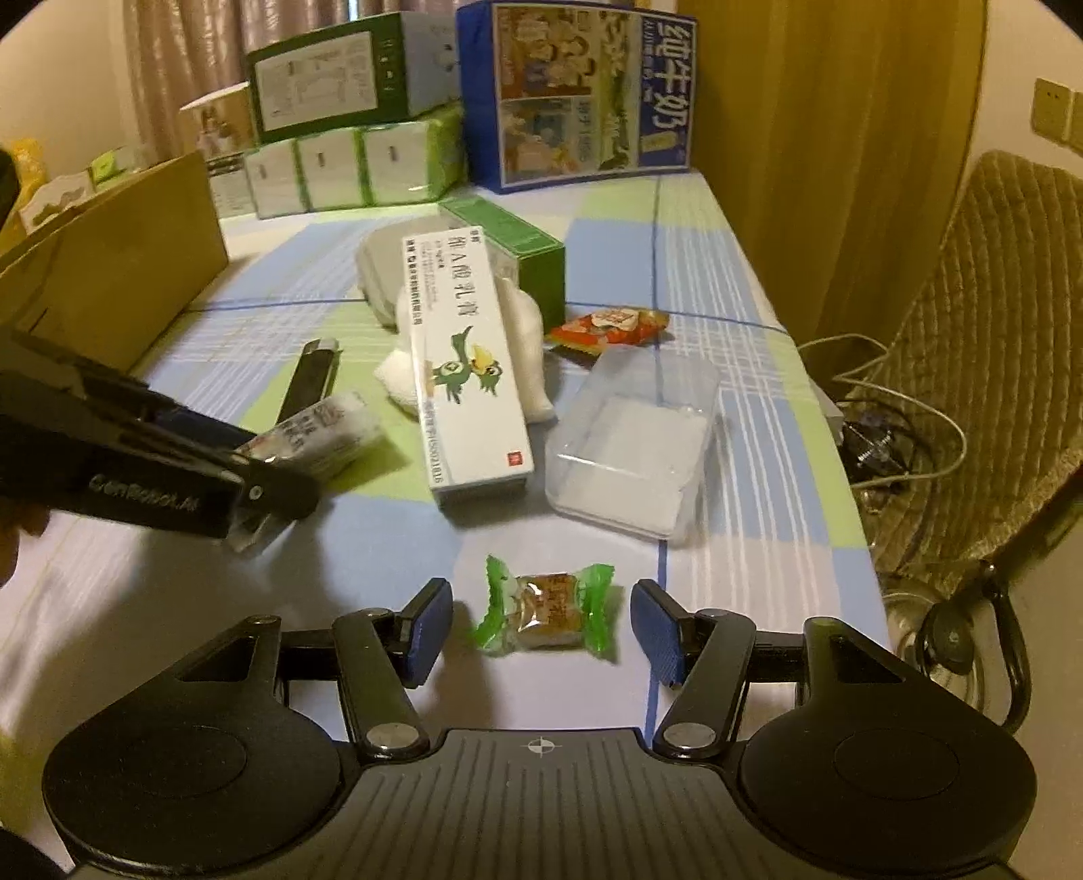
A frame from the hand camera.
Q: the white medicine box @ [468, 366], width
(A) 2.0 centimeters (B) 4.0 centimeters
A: (B)
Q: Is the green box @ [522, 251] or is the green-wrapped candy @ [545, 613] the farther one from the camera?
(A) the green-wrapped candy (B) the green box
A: (B)
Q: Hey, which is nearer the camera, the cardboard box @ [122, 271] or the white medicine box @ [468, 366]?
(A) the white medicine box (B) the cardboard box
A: (A)
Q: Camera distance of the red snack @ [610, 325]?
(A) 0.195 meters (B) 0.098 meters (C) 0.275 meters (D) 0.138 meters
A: (C)
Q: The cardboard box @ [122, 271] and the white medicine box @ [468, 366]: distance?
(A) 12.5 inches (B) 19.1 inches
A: (A)
